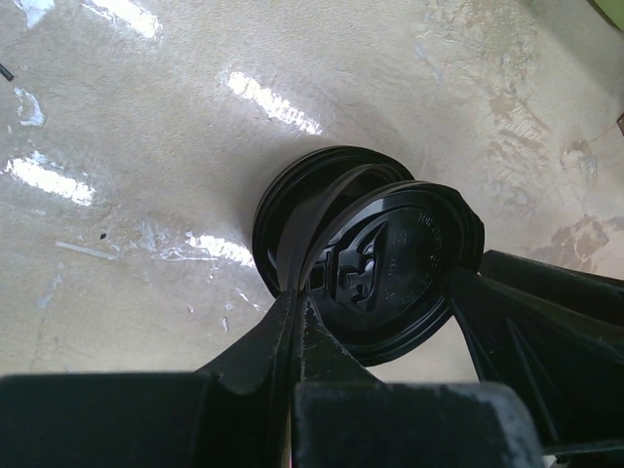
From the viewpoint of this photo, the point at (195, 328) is 8 in away.
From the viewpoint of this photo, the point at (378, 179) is 7 in away.
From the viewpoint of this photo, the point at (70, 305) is 7 in away.
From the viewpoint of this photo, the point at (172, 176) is 7 in away.
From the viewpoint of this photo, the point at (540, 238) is 11 in away.
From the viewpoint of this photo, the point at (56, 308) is 7 in away.
